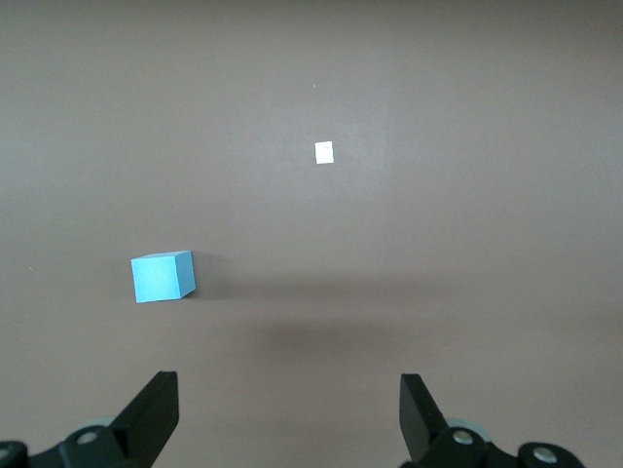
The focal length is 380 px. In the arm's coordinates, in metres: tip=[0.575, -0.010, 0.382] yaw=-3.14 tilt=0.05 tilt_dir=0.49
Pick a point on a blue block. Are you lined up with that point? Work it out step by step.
Blue block: at (163, 275)
Spot straight below the gripper: (320, 250)
Error right in the image ≈ -0.206 m
Error up in the image ≈ -0.021 m
Image right, in the arm's axes = (cos(yaw), sin(yaw)) = (cos(-3.14), sin(-3.14)) = (-1.000, -0.002)
Image up, in the arm's axes = (-sin(yaw), cos(yaw)) = (0.002, -1.000)
Move = error right * image right + error up * image up = -0.206 * (-1.000, -0.002) + (-0.021) * (0.002, -1.000) = (0.206, 0.021) m
Target = tip + move = (0.575, -0.010) + (0.206, 0.021) = (0.781, 0.011) m
Distance to move = sqrt(0.206^2 + 0.021^2) = 0.207 m
Lined up (within 0.02 m)? 0.207 >= 0.02, so no
